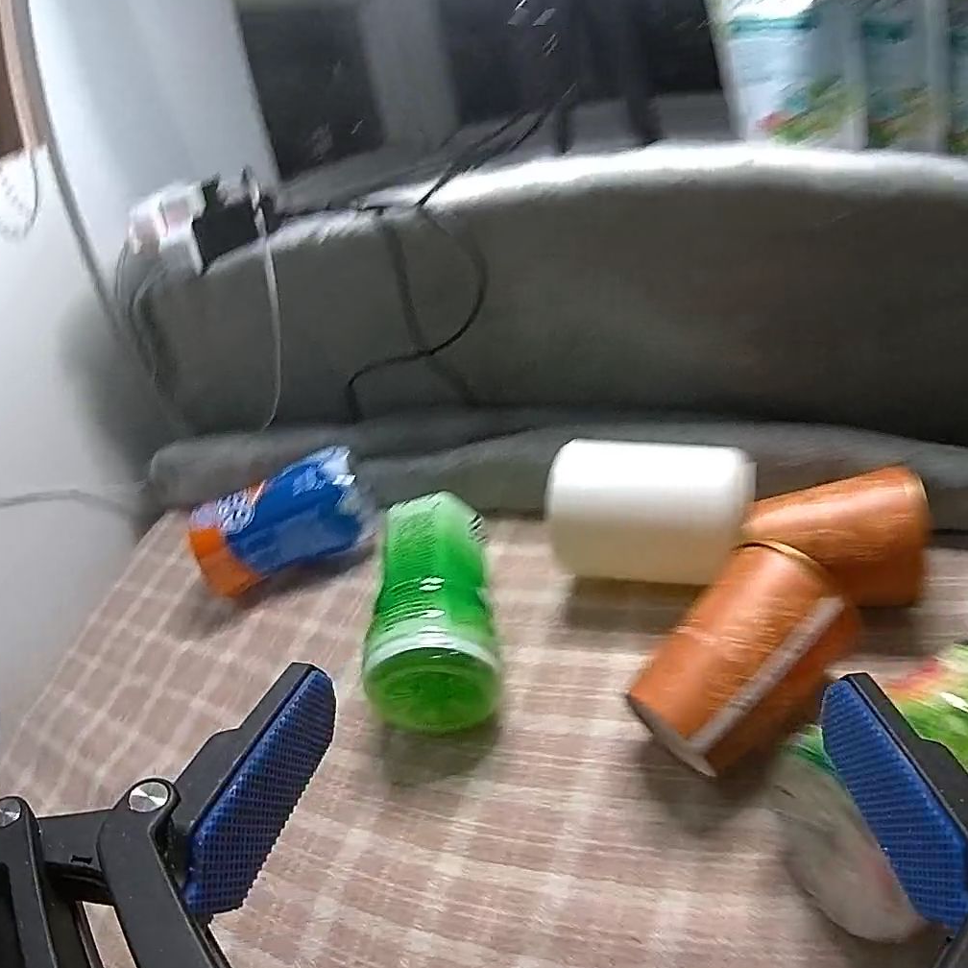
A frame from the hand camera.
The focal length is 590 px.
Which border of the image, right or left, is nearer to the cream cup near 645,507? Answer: right
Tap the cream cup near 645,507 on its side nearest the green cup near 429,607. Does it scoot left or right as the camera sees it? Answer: right
